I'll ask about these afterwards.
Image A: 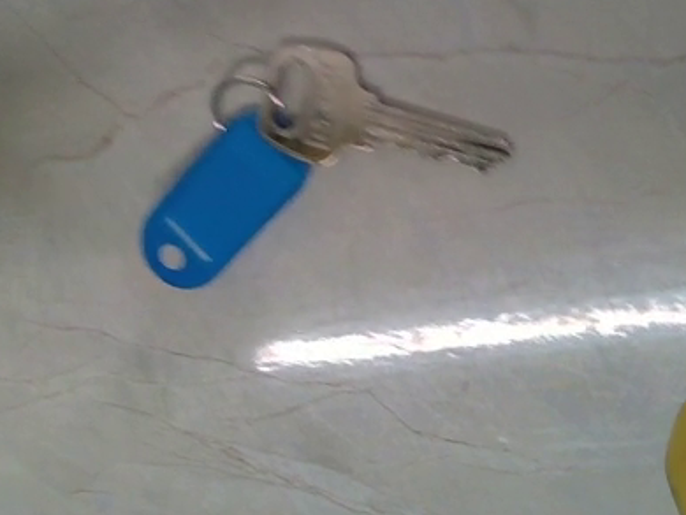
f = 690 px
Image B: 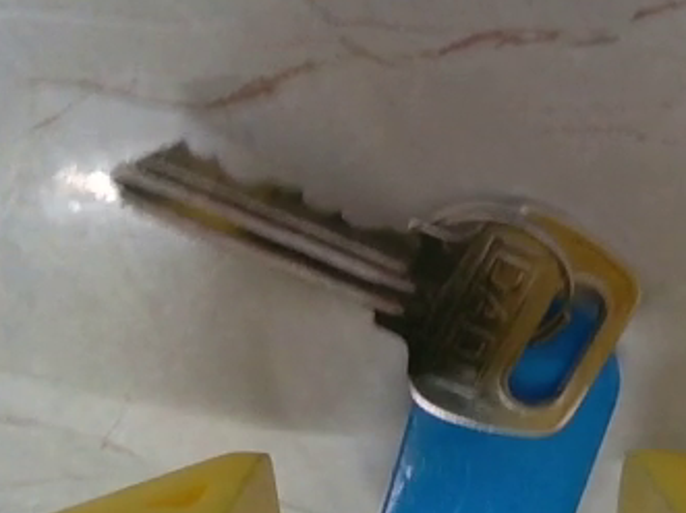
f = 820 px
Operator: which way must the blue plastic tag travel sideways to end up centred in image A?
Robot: right
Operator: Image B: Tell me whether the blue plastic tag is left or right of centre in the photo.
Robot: right
